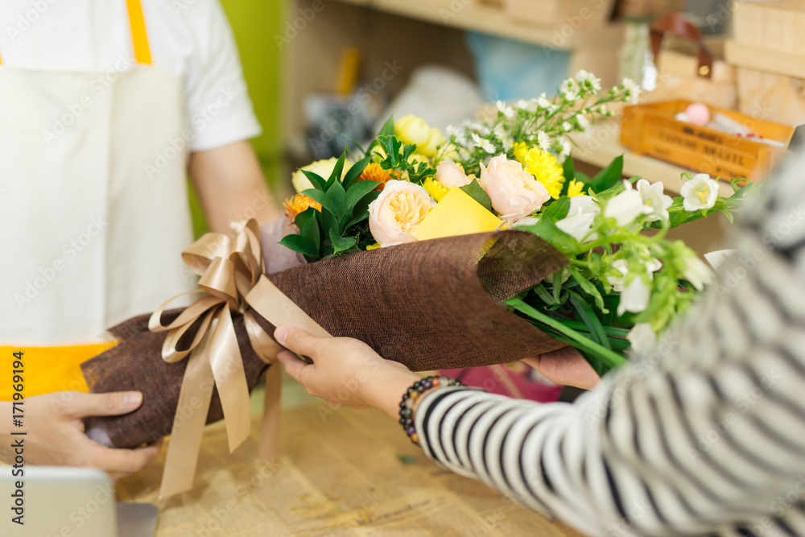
the beige ribbon bow actual length	263 mm
closer: the beige ribbon bow or the wooden box near (703, 141)	the beige ribbon bow
range the bouquet of flowers near (420, 270) to the brown wrapping paper near (364, 307)	82 mm
